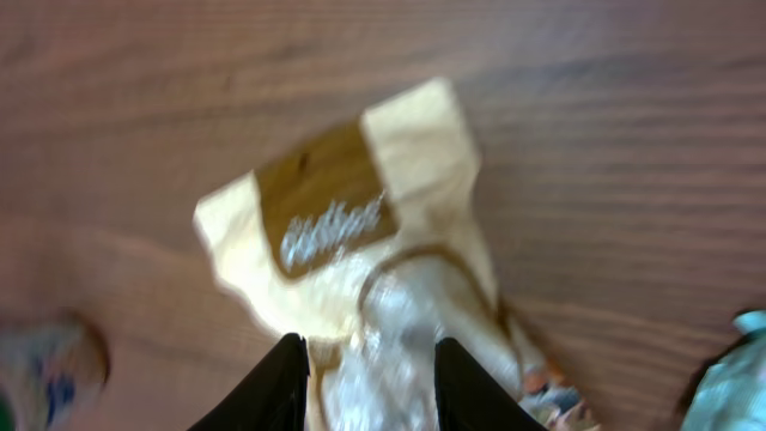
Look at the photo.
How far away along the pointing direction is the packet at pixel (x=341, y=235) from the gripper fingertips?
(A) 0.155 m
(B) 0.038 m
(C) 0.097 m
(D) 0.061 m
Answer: (C)
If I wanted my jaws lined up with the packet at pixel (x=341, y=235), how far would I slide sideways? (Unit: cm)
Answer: 1.9 cm left.
